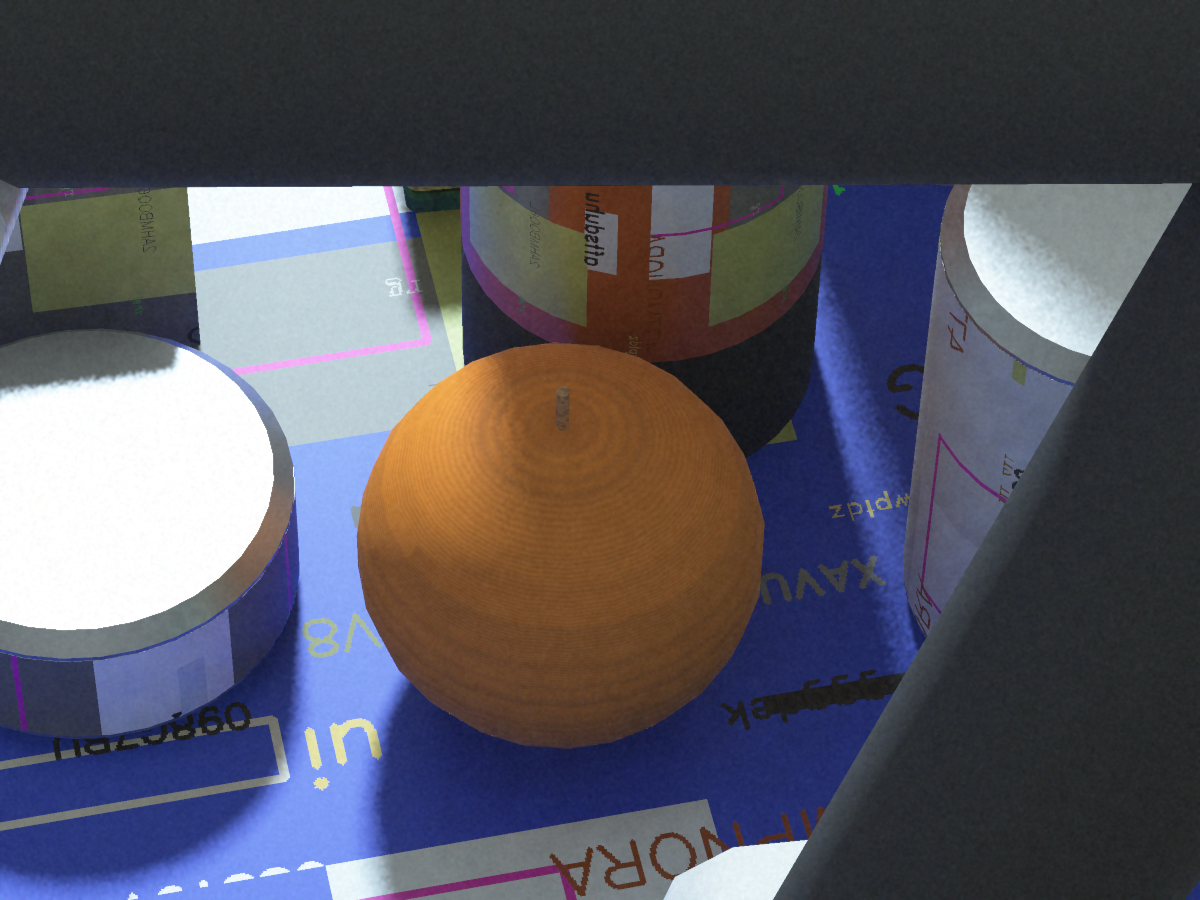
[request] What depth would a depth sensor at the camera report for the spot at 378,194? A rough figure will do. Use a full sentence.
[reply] The scene depth at the spot at 378,194 is 97 centimeters.
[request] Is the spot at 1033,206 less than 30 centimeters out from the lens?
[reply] no
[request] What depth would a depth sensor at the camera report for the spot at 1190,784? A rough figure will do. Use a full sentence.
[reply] The range from the camera to the spot at 1190,784 is 54 centimeters.
